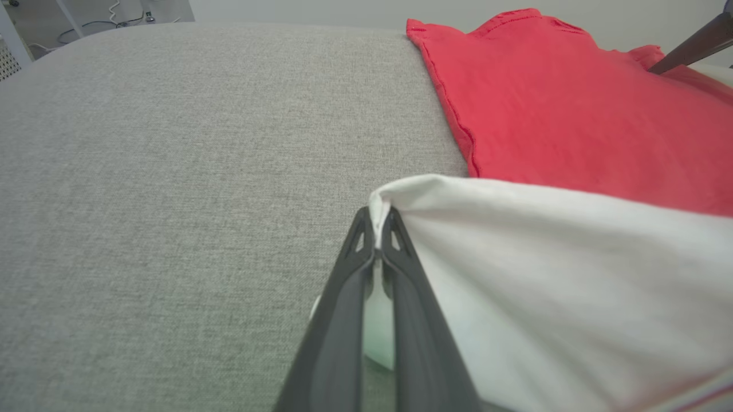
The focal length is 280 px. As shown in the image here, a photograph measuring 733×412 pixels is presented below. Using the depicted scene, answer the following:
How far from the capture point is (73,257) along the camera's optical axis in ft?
0.39

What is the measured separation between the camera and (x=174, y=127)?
173mm

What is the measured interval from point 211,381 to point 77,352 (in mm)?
55

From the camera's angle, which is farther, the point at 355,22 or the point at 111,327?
the point at 355,22

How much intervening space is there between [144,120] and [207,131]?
47 mm

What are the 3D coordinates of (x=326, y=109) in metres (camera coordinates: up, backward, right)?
(0.059, -0.189, -0.027)

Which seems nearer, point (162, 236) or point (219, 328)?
point (219, 328)

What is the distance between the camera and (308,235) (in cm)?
13.1

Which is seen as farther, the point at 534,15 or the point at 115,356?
the point at 534,15

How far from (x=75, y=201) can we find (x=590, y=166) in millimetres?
290

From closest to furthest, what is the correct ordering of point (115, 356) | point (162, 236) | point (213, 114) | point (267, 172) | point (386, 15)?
point (115, 356)
point (162, 236)
point (267, 172)
point (213, 114)
point (386, 15)

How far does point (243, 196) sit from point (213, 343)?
68mm

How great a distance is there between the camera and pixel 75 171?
0.15 m

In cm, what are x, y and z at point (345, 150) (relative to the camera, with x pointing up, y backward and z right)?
(2.7, -16.5, -1.3)

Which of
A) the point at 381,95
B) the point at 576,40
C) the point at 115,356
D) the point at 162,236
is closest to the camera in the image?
the point at 115,356

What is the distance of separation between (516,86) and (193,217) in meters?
0.24

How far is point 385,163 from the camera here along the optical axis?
16.0 centimetres

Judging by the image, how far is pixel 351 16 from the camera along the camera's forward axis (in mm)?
518

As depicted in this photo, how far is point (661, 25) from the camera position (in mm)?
501

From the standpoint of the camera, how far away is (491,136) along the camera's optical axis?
7.06 inches

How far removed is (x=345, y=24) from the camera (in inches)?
20.84

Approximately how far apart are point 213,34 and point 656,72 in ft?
1.47

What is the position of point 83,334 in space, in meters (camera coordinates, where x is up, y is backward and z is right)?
(-0.055, -0.102, -0.111)
